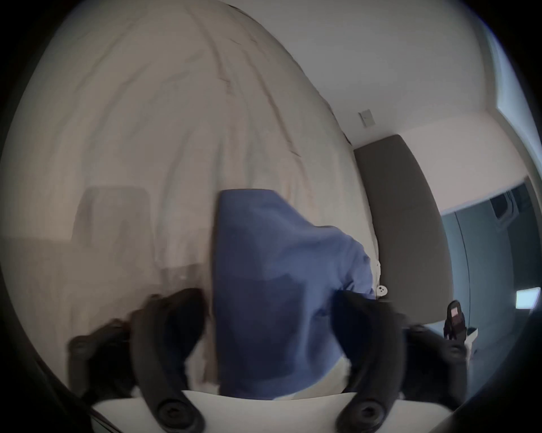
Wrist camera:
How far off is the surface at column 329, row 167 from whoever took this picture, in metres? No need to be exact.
Its depth is about 0.35 m.
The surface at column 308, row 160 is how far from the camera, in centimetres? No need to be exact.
Close to 25 cm.
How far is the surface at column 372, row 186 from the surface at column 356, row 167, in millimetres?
Roughly 242 mm in a straight line.
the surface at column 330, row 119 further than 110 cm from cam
No
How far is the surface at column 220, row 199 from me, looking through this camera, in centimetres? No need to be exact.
I'd estimate 11 cm.
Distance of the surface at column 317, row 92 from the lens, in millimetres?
It's roughly 667 mm from the lens.
